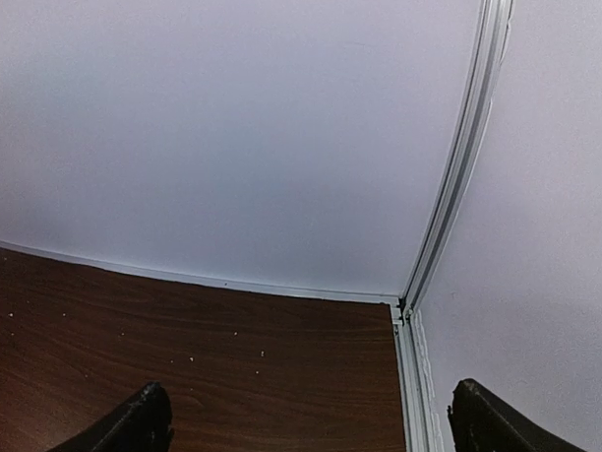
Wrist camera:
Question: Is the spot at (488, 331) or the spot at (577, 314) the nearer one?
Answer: spot at (577, 314)

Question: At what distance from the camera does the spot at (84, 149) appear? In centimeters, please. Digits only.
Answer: 49.8

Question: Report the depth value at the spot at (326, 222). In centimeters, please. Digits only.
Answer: 54.6

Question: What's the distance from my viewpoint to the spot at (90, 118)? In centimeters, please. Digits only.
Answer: 46.5

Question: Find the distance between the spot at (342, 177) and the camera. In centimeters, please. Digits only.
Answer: 49.9

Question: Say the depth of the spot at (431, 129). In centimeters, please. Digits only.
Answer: 44.3

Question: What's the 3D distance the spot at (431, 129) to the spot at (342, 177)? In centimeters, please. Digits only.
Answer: 15.2

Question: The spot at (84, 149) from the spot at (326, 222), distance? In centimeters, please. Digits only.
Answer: 44.9

